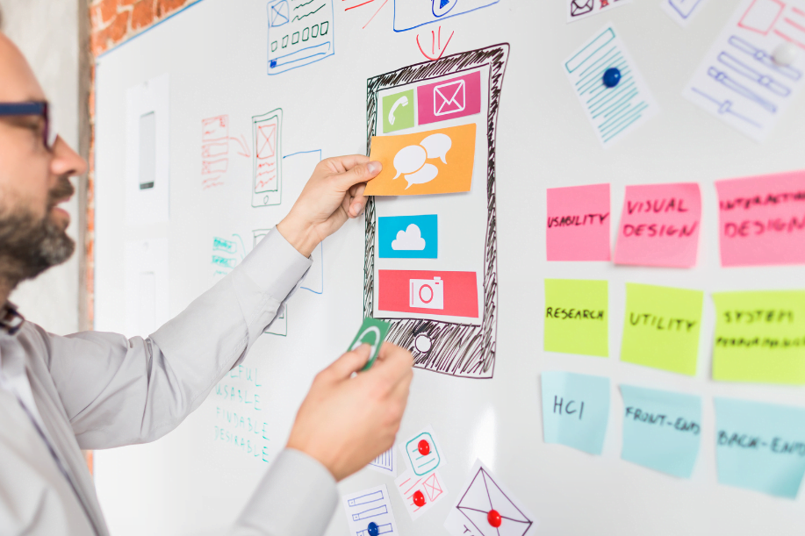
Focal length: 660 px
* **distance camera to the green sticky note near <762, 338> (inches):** 20.2
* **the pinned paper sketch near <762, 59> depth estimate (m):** 0.517
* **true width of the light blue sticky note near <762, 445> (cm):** 7.6
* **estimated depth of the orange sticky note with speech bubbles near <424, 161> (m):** 0.713
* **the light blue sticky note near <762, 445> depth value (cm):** 51.3
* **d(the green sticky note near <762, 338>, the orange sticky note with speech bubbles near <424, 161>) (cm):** 36.1
